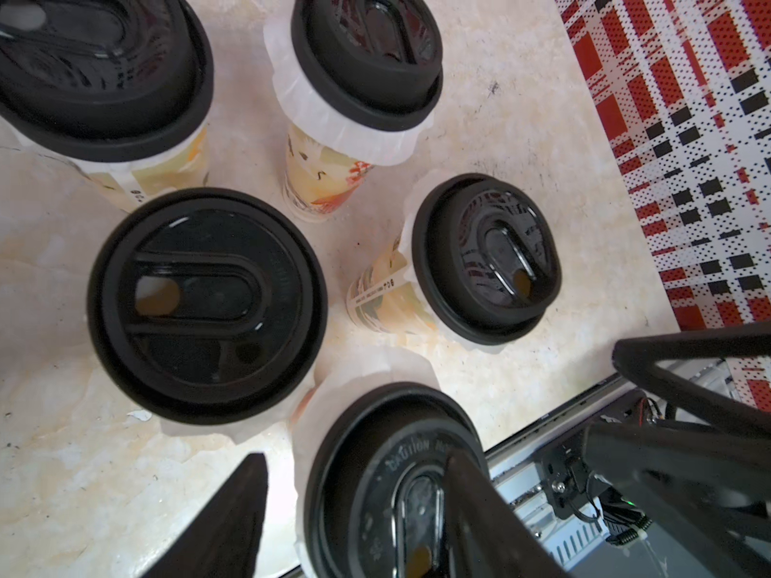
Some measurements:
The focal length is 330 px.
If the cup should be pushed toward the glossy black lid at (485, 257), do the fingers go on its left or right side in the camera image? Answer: left
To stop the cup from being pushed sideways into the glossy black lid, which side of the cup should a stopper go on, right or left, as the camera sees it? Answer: right
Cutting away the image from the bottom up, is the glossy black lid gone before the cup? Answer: yes
